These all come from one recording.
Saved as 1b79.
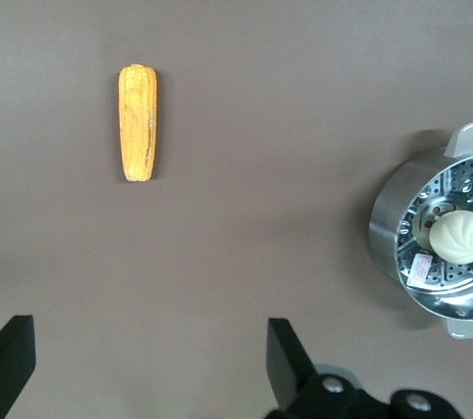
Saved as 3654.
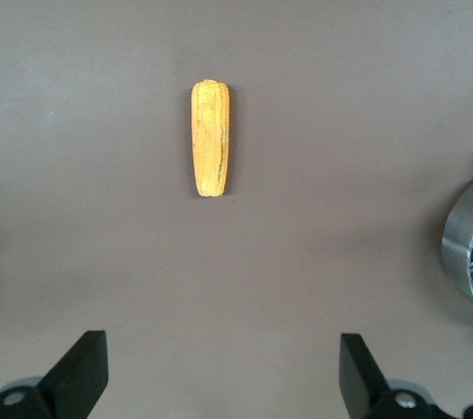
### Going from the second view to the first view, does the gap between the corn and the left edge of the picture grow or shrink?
shrink

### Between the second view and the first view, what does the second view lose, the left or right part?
right

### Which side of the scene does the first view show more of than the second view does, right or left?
right

